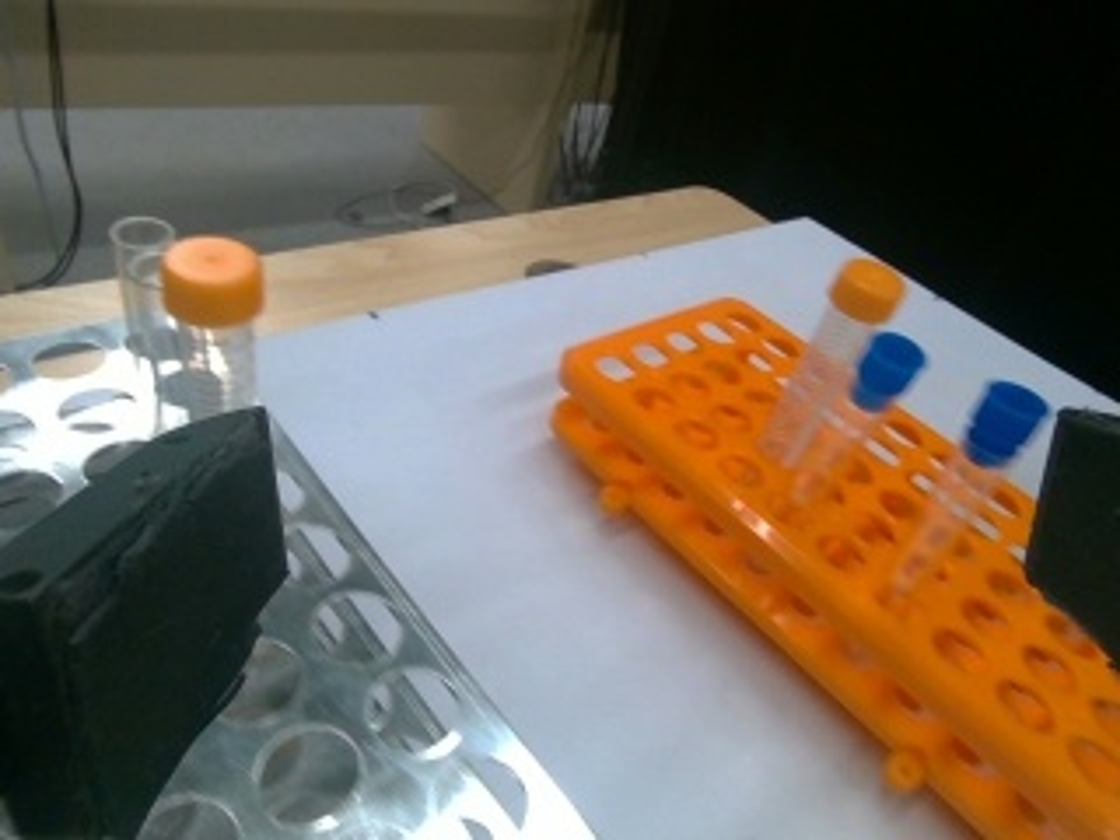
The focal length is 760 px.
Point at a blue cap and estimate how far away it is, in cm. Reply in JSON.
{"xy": [890, 362], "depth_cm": 20.7}
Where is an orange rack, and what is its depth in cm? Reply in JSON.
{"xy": [974, 673], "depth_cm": 23.2}
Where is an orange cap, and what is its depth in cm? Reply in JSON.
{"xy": [211, 264], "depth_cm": 16.6}
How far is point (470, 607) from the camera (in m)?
0.266
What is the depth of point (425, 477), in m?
0.309
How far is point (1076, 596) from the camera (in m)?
0.085
